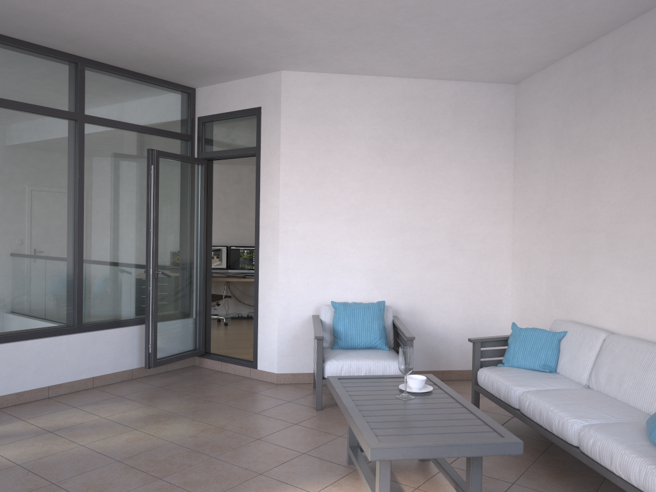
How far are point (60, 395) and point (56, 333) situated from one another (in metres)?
0.53

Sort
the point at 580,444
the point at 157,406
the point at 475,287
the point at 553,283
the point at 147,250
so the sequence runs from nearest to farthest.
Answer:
the point at 580,444 → the point at 157,406 → the point at 553,283 → the point at 147,250 → the point at 475,287

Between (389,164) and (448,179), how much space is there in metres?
0.60

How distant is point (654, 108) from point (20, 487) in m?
4.41

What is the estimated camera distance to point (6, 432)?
3893 millimetres

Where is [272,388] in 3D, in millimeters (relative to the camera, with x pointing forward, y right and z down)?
(5129, -500, 1287)

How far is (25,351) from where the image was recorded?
15.0 ft

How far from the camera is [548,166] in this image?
4.94 meters

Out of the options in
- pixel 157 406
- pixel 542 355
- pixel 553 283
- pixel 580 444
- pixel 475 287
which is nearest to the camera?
pixel 580 444

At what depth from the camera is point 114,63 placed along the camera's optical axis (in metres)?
5.09

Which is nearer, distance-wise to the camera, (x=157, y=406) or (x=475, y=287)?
(x=157, y=406)

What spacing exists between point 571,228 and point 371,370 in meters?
1.98

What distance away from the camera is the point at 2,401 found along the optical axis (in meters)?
4.42

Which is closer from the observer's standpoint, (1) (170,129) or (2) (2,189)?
(2) (2,189)

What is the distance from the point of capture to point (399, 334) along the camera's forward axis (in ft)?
16.6

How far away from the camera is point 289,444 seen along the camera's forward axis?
377cm

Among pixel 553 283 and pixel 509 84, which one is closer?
pixel 553 283

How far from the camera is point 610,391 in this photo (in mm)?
3562

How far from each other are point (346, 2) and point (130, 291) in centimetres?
332

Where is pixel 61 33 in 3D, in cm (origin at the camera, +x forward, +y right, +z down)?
(435, -204, -163)

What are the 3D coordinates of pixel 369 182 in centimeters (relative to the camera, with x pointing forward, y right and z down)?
(537, 40, -60)

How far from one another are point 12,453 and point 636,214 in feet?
14.2

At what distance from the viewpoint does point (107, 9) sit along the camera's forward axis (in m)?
3.86
